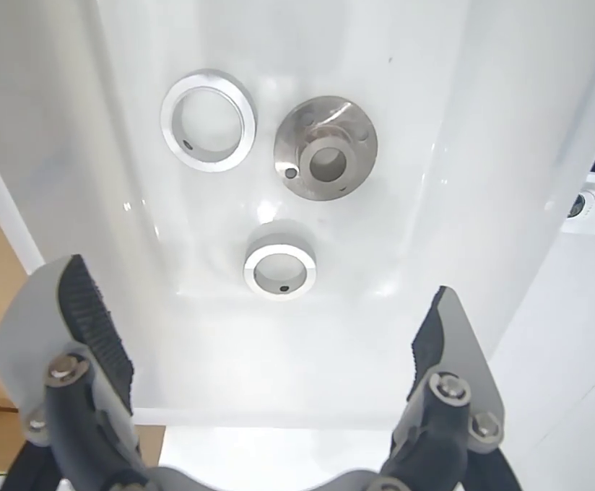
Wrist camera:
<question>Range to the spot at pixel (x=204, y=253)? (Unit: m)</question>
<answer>0.238</answer>
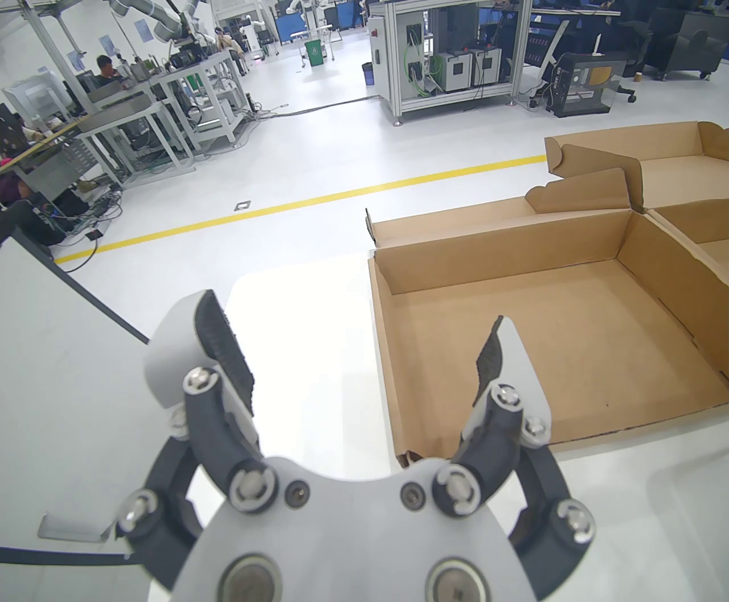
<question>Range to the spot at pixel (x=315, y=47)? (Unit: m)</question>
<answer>5.007</answer>
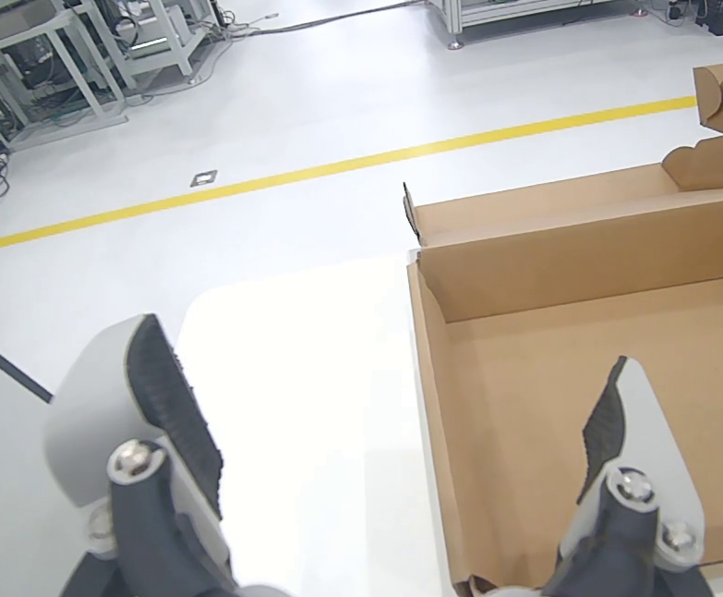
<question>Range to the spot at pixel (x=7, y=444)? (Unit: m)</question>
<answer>0.491</answer>
